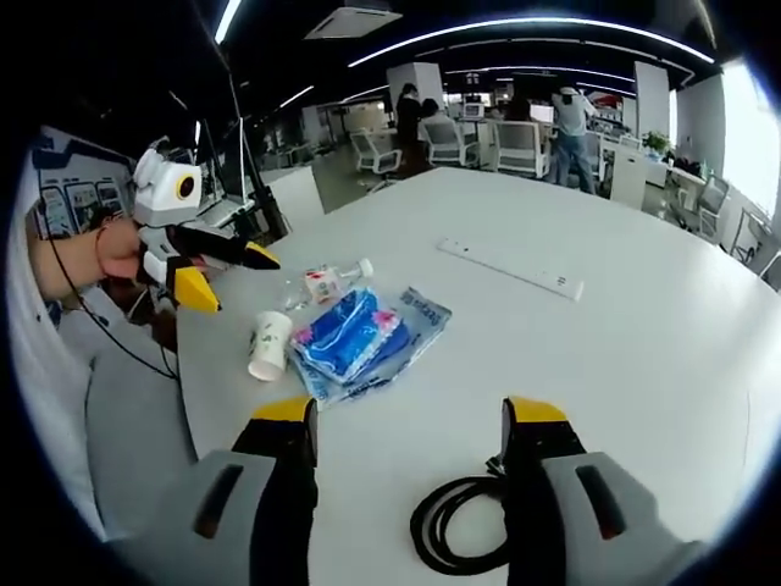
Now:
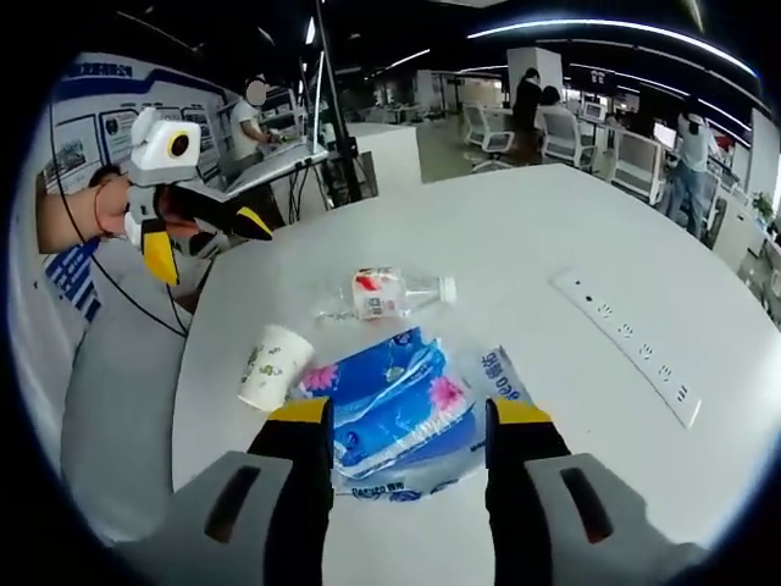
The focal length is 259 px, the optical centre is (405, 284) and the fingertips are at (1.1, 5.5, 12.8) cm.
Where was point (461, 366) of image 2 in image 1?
[388, 301]
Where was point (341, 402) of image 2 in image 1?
[320, 338]
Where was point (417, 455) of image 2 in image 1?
[379, 358]
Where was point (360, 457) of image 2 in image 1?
[344, 368]
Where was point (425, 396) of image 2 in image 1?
[371, 321]
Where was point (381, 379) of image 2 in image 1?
[341, 319]
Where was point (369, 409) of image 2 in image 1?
[340, 335]
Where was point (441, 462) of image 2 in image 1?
[396, 356]
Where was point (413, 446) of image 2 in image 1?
[374, 351]
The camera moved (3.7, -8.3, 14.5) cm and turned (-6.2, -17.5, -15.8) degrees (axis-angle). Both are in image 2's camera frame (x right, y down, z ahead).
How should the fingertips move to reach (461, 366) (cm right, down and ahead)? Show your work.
Match in image 1: (388, 301)
Lens distortion: small
Without the rotation = (388, 301) rotated by (6.2, 17.5, 15.8) degrees = (467, 279)
Parallax in y = 279 - 366 = -87 px
Pixels from centre = 279 - 284 = -5 px
Depth = (focal length * move down - pixels from centre * move ahead) / parallax = (259 * (-8.3) - (-5) * 14.5) / (-87) = (-2149.7 - (-72.5)) / (-87) = -2077.2 / (-87) = 23.9 cm
Right of the camera ≈ 5.5 cm
Down from the camera ≈ 8.0 cm
From the fingertips = (right, down, depth) - fingertips = (5.5, 8.0, 23.9) - (1.1, 5.5, 12.8) = (4.4, 2.5, 11.1) cm
Between the fingers? no
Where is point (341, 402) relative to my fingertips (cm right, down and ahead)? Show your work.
Match in image 1: (320, 338)
Lens distortion: too large to triangulate
Depth by eye ≈ 19.4 cm
Right of the camera ≈ -5.3 cm
Down from the camera ≈ 9.8 cm
From the fingertips = (right, down, depth) - fingertips = (-5.3, 9.8, 19.4) - (1.1, 5.5, 12.8) = (-6.4, 4.3, 6.6) cm
Between the fingers? no
